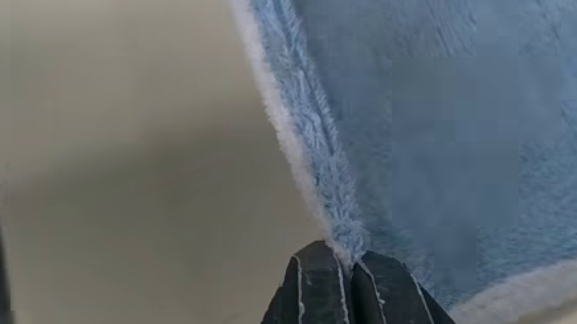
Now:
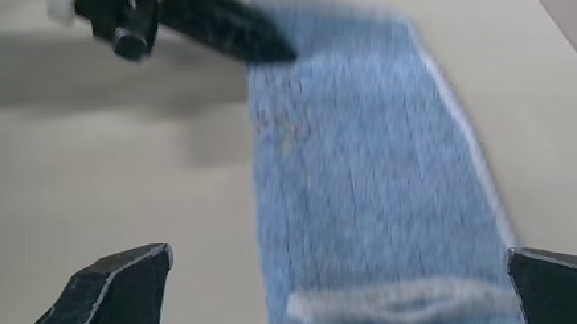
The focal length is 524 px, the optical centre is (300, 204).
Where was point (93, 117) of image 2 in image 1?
out of view
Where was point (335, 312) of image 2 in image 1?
out of view
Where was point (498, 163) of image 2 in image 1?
out of view
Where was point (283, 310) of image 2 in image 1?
out of view
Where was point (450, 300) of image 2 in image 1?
out of view
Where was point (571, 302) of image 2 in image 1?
on the gripper
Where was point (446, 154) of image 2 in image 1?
out of view
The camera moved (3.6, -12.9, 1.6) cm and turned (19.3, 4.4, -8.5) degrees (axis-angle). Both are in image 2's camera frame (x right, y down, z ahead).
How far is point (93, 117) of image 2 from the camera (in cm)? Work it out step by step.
In image 1: out of view, so can't triangulate
Estimated depth ≈ 27.7 cm
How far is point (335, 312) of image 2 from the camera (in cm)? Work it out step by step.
In image 1: out of view, so can't triangulate
Estimated depth ≈ 21.1 cm
